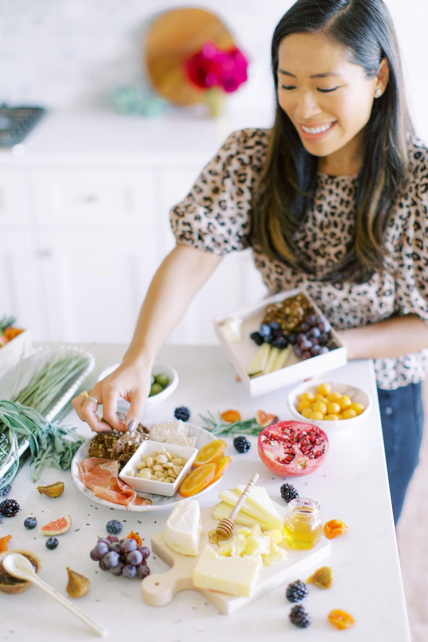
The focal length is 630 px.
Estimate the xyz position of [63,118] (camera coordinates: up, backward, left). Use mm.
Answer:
(1047, -3275, 777)

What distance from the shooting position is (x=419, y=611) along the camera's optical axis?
6.90ft

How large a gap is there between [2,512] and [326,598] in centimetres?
60

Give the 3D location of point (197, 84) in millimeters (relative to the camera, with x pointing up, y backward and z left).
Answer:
(1147, -3076, 82)

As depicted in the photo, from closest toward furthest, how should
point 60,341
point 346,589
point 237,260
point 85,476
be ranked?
point 346,589 → point 85,476 → point 60,341 → point 237,260

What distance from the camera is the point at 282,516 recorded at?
43.8 inches

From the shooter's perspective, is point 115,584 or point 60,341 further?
point 60,341

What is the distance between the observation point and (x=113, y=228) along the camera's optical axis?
2.96 metres

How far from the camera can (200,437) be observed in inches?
52.6

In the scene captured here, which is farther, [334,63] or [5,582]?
[334,63]

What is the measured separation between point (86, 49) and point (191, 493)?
2.77 meters

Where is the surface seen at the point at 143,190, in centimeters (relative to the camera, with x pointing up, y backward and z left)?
(59, -286, 32)

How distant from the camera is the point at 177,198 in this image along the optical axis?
2.86 meters

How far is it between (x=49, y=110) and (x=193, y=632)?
3027mm

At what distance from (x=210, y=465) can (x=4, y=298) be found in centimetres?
225

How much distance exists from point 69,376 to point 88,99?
2.29 metres

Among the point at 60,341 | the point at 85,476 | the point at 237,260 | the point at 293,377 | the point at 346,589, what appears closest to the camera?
the point at 346,589

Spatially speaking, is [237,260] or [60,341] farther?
[237,260]

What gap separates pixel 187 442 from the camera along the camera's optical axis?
4.26 ft

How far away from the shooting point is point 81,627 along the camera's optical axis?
3.15 feet

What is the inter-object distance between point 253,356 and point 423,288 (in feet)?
1.48

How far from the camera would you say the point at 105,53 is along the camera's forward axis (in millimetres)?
3258

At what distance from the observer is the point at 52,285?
10.2ft
